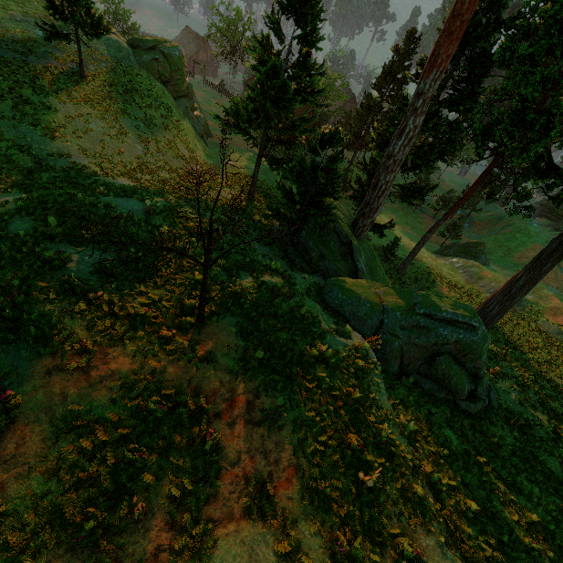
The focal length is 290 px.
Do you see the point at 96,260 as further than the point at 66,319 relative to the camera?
Yes

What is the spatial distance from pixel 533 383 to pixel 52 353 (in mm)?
26414

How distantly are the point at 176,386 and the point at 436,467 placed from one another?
360 inches

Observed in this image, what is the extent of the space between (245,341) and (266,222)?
18318mm

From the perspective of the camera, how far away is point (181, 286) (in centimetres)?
1024

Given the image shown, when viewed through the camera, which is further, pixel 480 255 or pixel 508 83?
pixel 480 255

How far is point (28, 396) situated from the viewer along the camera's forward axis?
5968mm

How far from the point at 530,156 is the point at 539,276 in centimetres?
939

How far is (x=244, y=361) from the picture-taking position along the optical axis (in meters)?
8.32

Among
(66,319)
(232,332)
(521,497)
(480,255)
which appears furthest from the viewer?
(480,255)

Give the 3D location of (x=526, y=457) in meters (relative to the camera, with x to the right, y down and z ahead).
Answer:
(10.39, 7.49, 12.41)

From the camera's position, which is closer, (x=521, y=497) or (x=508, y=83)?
(x=521, y=497)

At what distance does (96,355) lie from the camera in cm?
693

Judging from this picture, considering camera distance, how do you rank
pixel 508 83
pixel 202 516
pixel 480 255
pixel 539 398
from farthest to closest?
1. pixel 480 255
2. pixel 508 83
3. pixel 539 398
4. pixel 202 516

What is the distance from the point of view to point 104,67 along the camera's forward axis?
27.6 m

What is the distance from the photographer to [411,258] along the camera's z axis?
32101mm

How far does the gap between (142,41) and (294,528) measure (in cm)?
4212

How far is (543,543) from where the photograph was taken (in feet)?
29.7

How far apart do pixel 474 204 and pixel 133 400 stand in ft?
211

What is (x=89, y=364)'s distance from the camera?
6.71 m

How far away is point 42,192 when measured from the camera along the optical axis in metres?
12.8

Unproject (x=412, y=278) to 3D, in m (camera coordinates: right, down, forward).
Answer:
(14.65, -0.30, 32.54)

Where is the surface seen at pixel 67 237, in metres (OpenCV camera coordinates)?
(-7.52, -1.54, 10.24)
